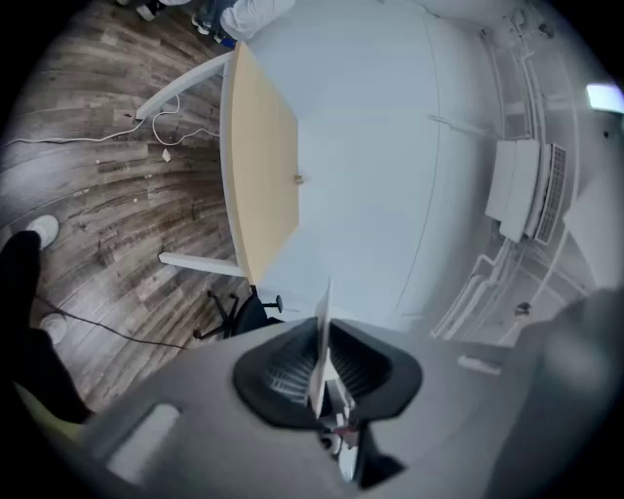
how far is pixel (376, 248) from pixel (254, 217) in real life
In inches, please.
53.2 in

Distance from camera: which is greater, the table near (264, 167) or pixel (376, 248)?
pixel (376, 248)

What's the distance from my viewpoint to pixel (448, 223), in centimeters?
138.9 cm

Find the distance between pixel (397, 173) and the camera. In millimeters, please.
1237 mm

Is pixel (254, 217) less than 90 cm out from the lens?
yes

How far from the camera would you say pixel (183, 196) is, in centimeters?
84.4 cm

